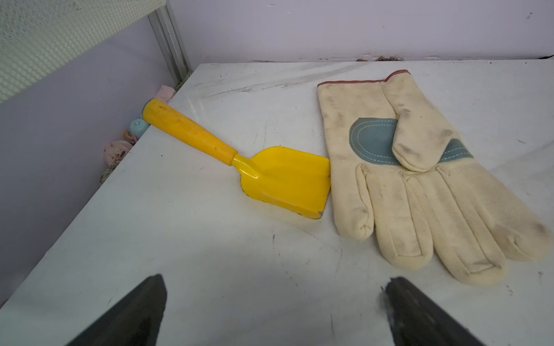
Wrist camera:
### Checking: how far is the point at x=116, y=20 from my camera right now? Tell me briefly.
16.5 centimeters or so.

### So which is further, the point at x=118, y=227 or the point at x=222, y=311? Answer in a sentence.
It would be the point at x=118, y=227.

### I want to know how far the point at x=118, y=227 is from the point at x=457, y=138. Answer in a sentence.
It comes to 34.2 centimeters.

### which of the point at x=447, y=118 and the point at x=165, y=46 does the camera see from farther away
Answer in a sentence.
The point at x=165, y=46 is farther.

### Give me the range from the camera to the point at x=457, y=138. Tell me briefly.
About 22.9 centimeters from the camera.

